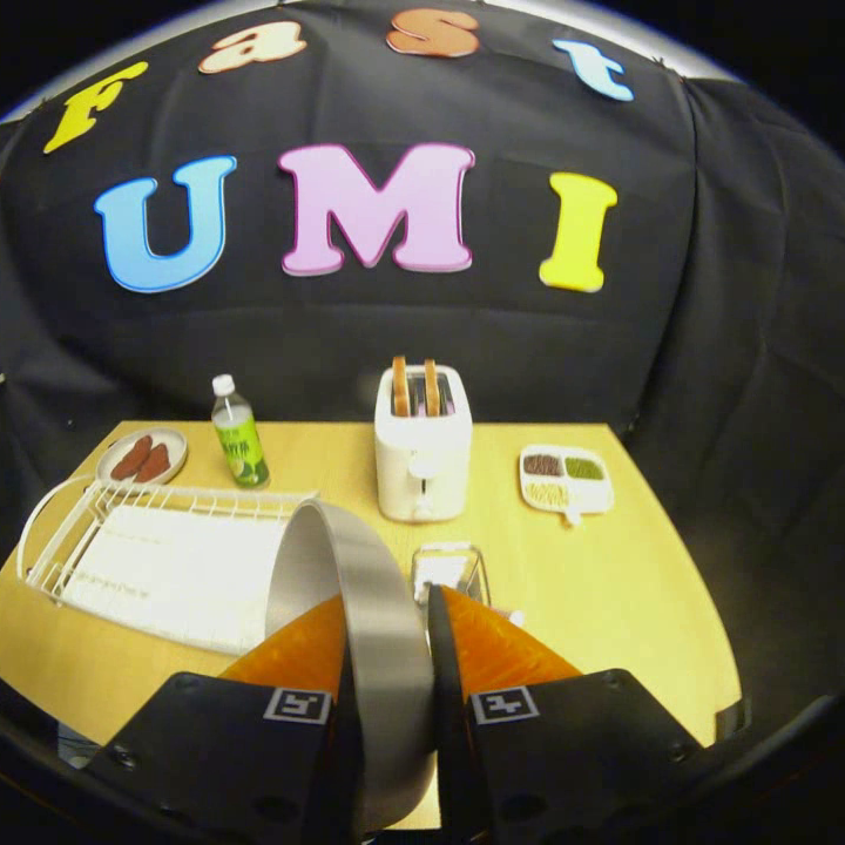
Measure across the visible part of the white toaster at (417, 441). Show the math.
True size ≈ 11.5 cm
Endpoints: (374, 441), (471, 441)
Size in pixels = 471 − 374 = 97 px
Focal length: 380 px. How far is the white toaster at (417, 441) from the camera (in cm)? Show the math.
Depth = focal length × true size / size in pixels = 380 × 11.5 / 97 = 45.1 cm
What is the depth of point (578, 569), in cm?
43.1
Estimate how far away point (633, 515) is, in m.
0.507
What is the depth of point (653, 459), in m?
0.902
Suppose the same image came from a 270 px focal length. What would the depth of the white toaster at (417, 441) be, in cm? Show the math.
Depth = focal length × true size / size in pixels = 270 × 11.5 / 97 = 32.0 cm
